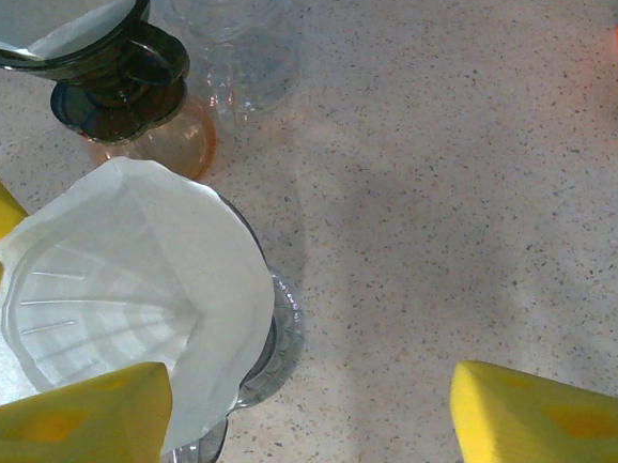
1. What distance is the spot at (555, 250) from the camera at? Round it. Reply in plain English.
Maybe 33cm.
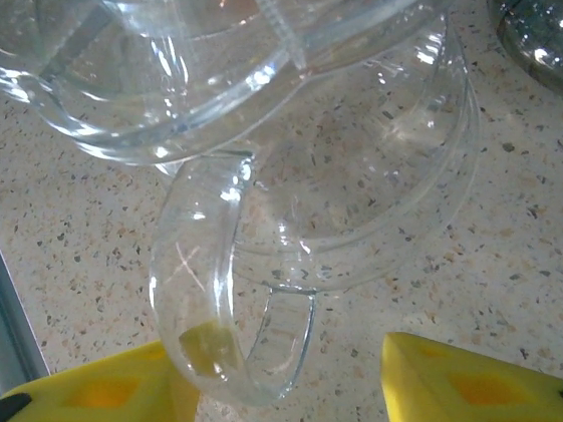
2. What distance is the spot at (460, 63) from the camera at? Round it. Reply in plain English.
Maybe 15cm.
